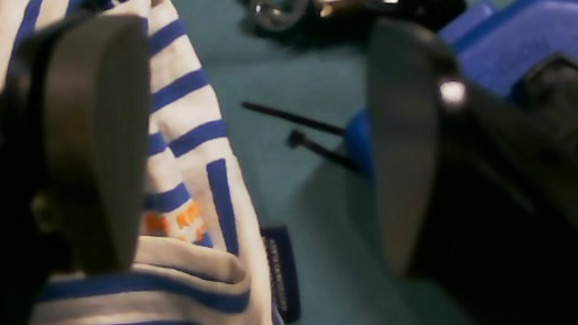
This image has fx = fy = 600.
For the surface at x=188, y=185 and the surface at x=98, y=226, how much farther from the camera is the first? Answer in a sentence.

The surface at x=188, y=185 is more remote from the camera than the surface at x=98, y=226 by 10 cm.

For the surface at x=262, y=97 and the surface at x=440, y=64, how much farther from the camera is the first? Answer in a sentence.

The surface at x=262, y=97 is more remote from the camera than the surface at x=440, y=64 by 13 cm.

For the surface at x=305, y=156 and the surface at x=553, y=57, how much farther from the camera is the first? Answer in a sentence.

The surface at x=305, y=156 is more remote from the camera than the surface at x=553, y=57 by 6 cm.

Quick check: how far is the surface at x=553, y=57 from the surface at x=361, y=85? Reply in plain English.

Straight-line distance, the surface at x=553, y=57 to the surface at x=361, y=85: 7 cm.

